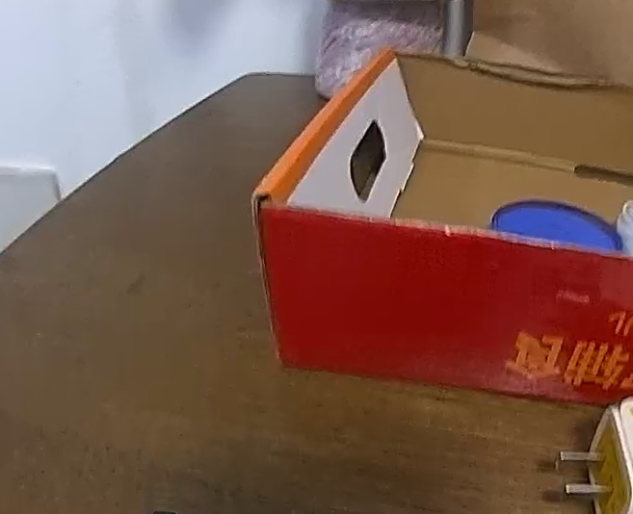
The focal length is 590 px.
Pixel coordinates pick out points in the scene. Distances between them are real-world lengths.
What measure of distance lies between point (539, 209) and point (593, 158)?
108mm

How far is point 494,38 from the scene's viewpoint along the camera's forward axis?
45.6 cm

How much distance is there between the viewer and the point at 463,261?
17.4 centimetres

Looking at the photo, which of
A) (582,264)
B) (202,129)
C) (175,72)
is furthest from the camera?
(175,72)

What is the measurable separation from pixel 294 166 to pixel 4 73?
71.8cm

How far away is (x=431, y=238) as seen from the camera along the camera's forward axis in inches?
6.83

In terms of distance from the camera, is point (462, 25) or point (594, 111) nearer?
point (594, 111)

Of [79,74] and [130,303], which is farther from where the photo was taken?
[79,74]

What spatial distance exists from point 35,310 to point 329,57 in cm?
30.9

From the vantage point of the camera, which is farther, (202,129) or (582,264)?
(202,129)

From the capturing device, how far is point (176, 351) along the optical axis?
0.775 feet

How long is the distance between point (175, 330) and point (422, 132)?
0.22 metres

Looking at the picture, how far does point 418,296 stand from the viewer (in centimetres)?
18.7

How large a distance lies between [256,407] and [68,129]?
659mm

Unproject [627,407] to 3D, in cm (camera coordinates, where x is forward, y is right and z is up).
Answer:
(15.6, 9.2, -4.4)

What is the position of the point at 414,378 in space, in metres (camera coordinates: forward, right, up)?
(0.211, 0.035, -0.044)

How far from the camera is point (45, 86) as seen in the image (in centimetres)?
71.5

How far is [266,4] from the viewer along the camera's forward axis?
0.56 m

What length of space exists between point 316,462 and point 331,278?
0.06 metres

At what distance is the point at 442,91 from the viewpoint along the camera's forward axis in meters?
0.37

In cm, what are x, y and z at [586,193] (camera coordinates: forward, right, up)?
(34.1, 16.5, 4.3)

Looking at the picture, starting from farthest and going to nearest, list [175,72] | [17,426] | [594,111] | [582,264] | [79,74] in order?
[79,74]
[175,72]
[594,111]
[17,426]
[582,264]

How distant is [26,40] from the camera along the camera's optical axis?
0.69 m
